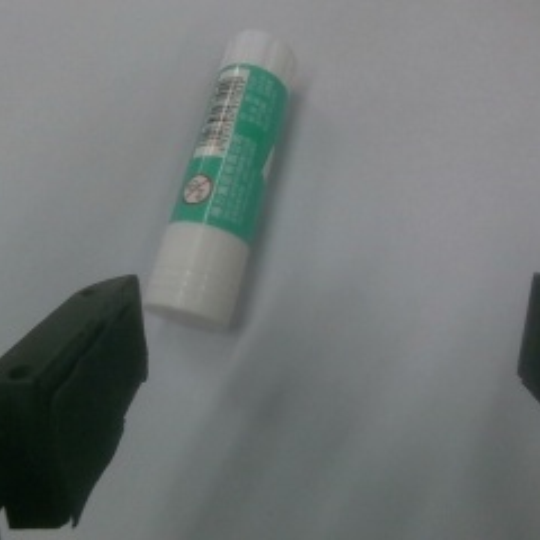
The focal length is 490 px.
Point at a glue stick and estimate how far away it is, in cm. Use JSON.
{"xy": [210, 230], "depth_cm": 14.0}
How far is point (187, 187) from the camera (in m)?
0.14
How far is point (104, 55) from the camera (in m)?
0.19
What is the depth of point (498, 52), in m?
0.18
